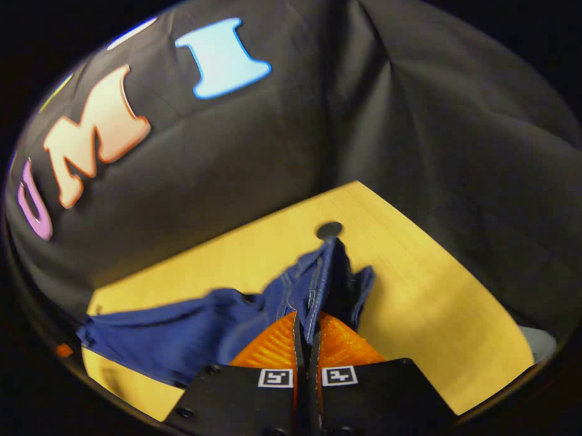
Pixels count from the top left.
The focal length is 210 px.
The camera sees point <323, 188> at a depth of 53.8 cm.
Point <180, 227> appears at a camera distance of 47.9 cm.
Point <405, 153> lies at roughly 52.7 cm from the camera.
The camera sees point <471, 299> at a depth of 15.3 cm.
